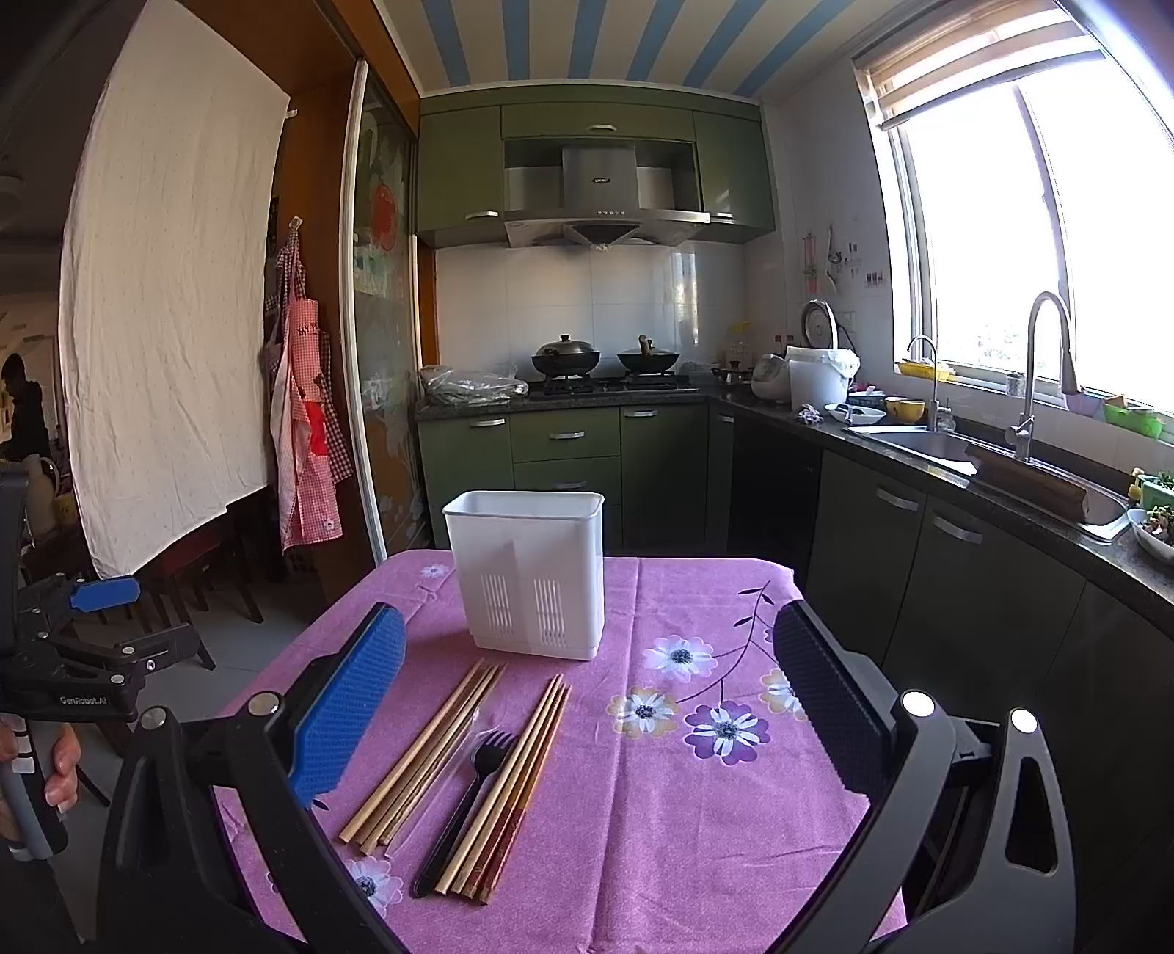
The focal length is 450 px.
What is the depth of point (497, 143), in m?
1.645
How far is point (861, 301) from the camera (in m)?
1.468
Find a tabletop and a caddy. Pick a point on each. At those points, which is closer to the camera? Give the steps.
Tabletop: pixel (661, 808), depth ≈ 25.6 cm
Caddy: pixel (527, 573), depth ≈ 40.2 cm
Depths: 25.6 < 40.2
Answer: tabletop
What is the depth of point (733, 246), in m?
2.253
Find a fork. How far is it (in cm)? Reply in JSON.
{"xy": [470, 793], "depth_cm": 26.9}
